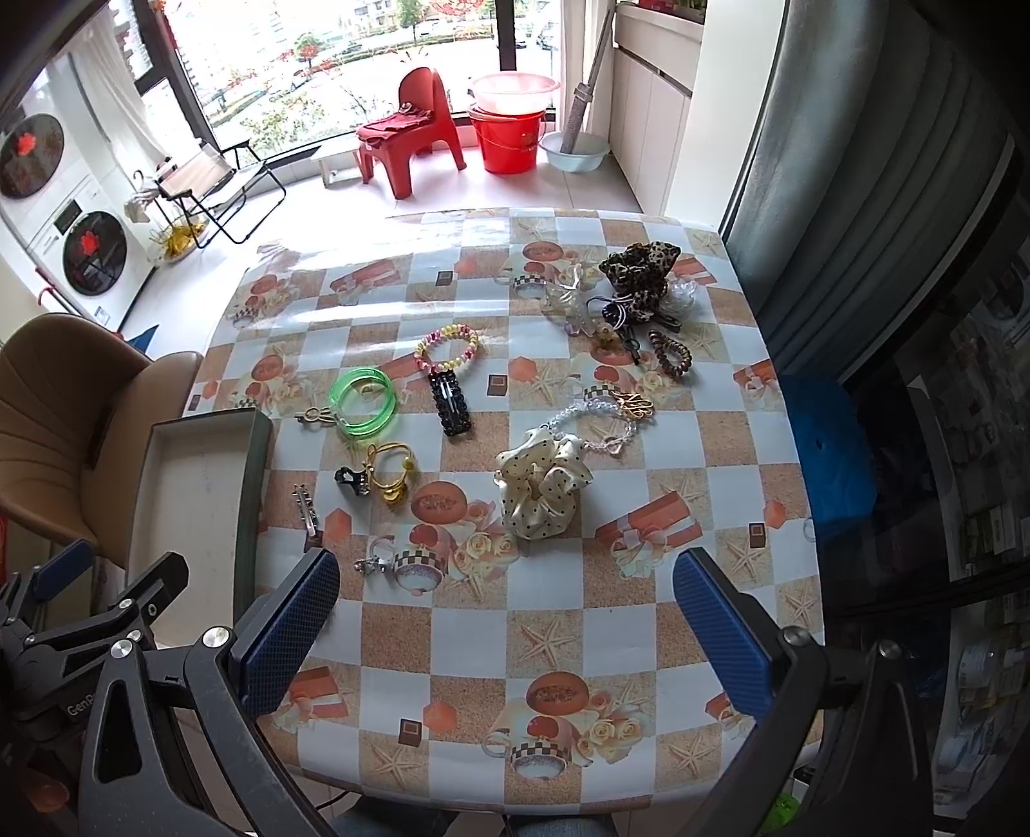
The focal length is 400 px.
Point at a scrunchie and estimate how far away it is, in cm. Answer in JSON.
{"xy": [541, 475], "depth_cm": 33.5}
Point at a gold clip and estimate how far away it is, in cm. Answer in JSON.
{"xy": [635, 405], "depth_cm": 39.1}
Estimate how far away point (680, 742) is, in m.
0.251
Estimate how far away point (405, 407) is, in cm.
40.5
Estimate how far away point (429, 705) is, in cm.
28.3
